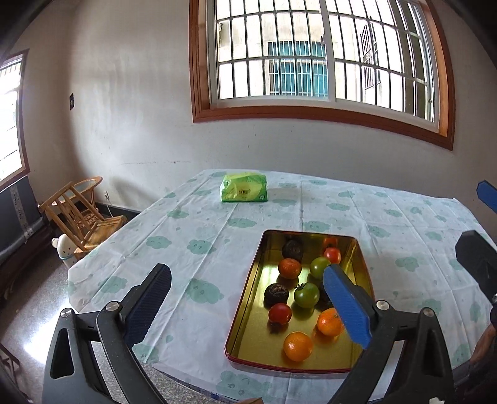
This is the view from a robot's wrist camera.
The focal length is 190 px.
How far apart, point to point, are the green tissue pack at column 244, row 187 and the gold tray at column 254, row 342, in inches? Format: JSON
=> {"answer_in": 16}
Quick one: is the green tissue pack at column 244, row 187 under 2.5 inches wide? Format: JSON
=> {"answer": false}
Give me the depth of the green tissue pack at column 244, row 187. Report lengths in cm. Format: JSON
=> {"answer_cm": 53}
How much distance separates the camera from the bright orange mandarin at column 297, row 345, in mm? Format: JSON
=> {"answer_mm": 172}
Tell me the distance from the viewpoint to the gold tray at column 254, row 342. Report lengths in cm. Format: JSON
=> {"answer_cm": 20}
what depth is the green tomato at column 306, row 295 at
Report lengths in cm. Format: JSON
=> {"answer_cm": 24}
